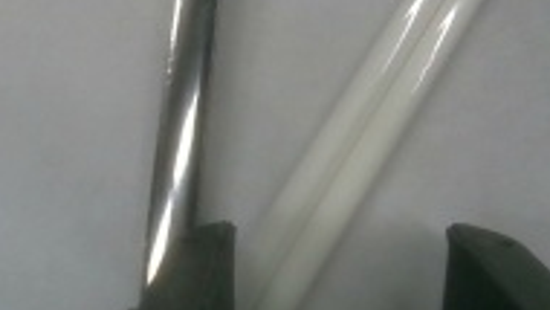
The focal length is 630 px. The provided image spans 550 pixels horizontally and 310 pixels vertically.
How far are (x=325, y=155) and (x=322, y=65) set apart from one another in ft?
0.052

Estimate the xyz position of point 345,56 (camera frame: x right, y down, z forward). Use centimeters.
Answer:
(1.3, -1.7, 11.5)

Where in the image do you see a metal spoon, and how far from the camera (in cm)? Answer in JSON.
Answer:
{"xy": [195, 68], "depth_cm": 11.5}

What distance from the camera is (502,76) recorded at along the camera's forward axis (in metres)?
0.113

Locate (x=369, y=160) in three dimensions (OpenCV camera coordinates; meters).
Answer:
(0.017, 0.001, 0.114)

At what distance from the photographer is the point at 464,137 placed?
0.370 ft

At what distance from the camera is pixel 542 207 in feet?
0.365

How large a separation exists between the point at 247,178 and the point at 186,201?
1.2 centimetres

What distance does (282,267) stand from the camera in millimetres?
115

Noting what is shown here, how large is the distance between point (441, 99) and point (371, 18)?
0.062 feet

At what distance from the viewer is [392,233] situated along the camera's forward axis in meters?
0.113

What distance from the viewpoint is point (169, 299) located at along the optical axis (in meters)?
0.075

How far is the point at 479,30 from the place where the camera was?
113 millimetres

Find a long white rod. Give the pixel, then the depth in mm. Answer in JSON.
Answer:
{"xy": [409, 42], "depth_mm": 114}

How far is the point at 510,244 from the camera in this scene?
85 millimetres

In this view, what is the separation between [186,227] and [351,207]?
0.030 metres
